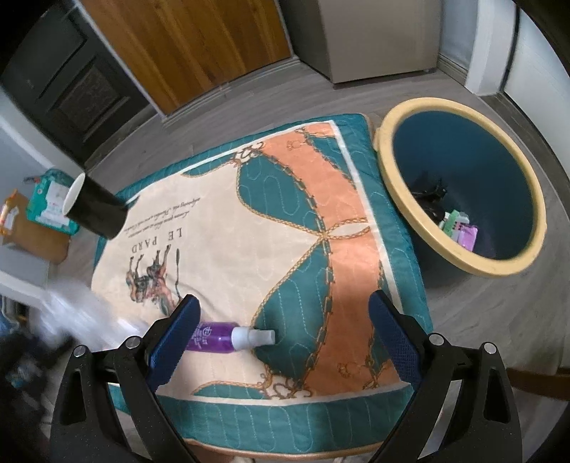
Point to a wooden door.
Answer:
(185, 46)

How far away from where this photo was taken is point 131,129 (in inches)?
40.52

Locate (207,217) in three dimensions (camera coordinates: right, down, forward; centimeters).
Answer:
(-10.1, -2.3, 27.3)

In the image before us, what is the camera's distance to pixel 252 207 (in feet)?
0.854

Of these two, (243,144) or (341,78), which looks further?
(341,78)

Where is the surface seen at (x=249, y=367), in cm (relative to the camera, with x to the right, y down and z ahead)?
(-3.5, 13.1, 18.8)

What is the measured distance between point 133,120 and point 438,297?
1.723 metres

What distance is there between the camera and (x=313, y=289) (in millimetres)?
204

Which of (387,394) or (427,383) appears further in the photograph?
(387,394)

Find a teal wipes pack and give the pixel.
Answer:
[50,203]

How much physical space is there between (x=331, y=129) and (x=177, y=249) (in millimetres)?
261

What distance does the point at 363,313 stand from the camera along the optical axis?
0.182 meters

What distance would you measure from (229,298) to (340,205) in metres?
0.155

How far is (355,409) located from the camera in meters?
0.146

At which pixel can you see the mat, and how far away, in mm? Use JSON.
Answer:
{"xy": [285, 199], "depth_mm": 251}

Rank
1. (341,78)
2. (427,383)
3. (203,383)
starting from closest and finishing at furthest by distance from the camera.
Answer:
(427,383) → (203,383) → (341,78)

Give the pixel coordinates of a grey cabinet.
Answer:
(374, 36)

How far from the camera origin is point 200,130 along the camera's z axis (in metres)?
0.750

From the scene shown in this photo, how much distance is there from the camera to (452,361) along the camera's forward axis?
0.162 feet

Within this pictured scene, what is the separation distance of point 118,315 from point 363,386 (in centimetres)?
34.5

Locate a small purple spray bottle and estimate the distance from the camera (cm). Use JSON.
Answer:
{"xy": [228, 337], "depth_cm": 18.0}

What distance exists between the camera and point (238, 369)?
18.9 cm
